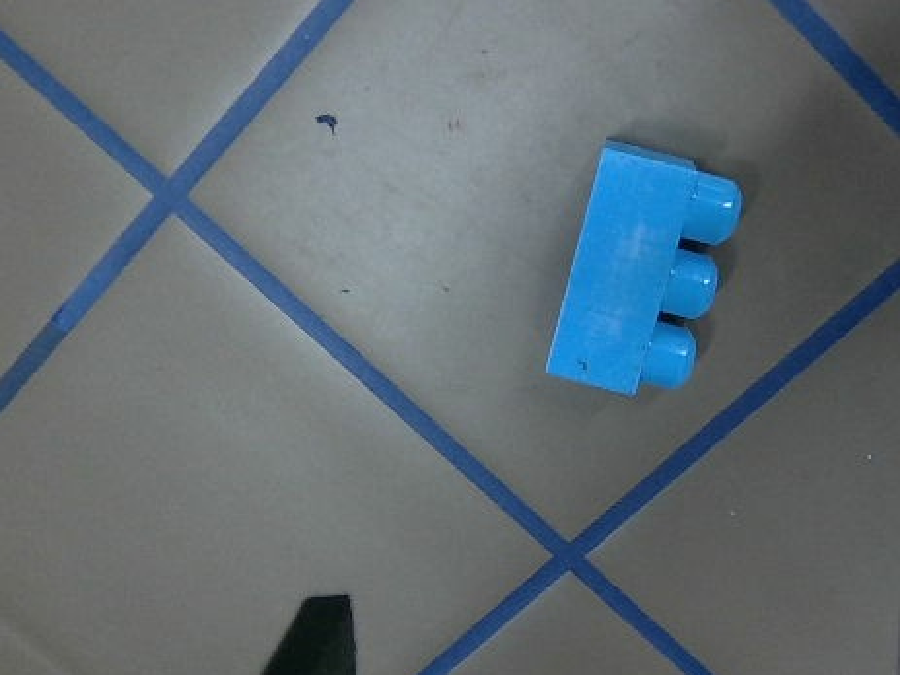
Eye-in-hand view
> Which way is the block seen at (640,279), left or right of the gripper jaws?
It's right for the block seen at (640,279).
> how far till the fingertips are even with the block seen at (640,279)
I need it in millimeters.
That'd be 195 mm.
